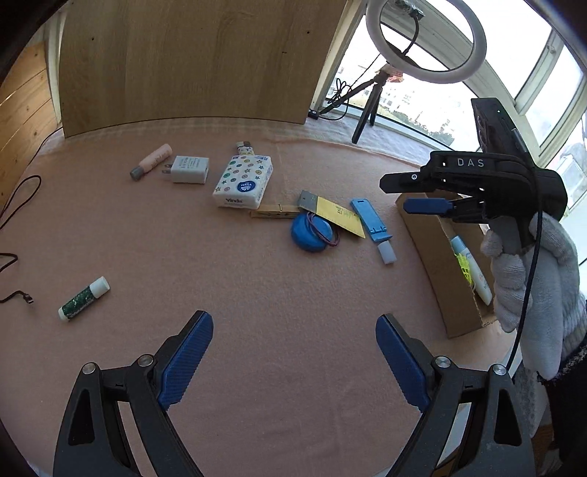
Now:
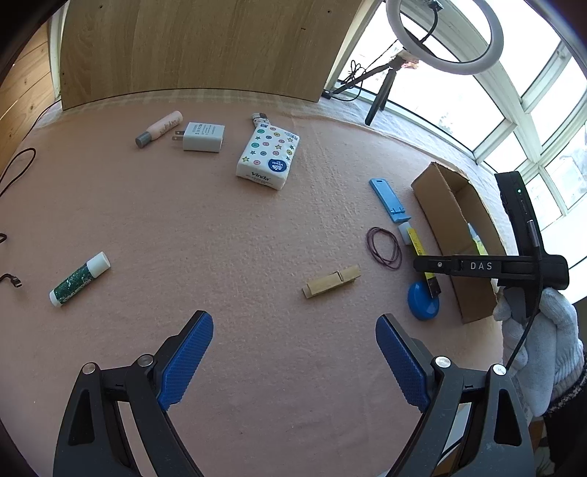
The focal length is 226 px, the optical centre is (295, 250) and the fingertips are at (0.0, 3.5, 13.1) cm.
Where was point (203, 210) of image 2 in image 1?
[188, 240]
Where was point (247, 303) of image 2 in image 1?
[225, 323]
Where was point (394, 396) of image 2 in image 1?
[365, 411]
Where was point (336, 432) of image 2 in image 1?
[306, 441]
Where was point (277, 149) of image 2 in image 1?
[246, 172]
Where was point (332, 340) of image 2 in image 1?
[302, 357]
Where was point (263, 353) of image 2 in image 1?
[237, 367]
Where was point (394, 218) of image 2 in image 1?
[374, 238]
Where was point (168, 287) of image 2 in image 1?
[158, 308]
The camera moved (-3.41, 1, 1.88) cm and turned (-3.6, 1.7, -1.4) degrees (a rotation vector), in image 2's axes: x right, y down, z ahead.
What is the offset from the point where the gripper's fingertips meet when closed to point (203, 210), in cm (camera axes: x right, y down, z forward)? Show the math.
In image 1: (188, 240)
Lens distortion: too large to triangulate
Estimated depth ≈ 20.2 cm
Right of the camera ≈ -8.7 cm
Down from the camera ≈ -3.8 cm
Offset = (right, down, depth) - fingertips = (-8.7, -3.8, 20.2) - (0.0, 3.5, 13.1) = (-8.7, -7.3, 7.1) cm
Between the fingers? no
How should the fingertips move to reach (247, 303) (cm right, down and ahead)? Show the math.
In image 1: (225, 323)
Lens distortion: too large to triangulate
Estimated depth ≈ 17.8 cm
Right of the camera = (x - centre x) × depth / focal length = (247 - 295) × 17.8 / 226 = -3.8 cm
Down from the camera = (y - centre y) × depth / focal length = (303 - 250) × 17.8 / 226 = 4.2 cm
Offset = (right, down, depth) - fingertips = (-3.8, 4.2, 17.8) - (0.0, 3.5, 13.1) = (-3.8, 0.7, 4.7) cm
Between the fingers? no
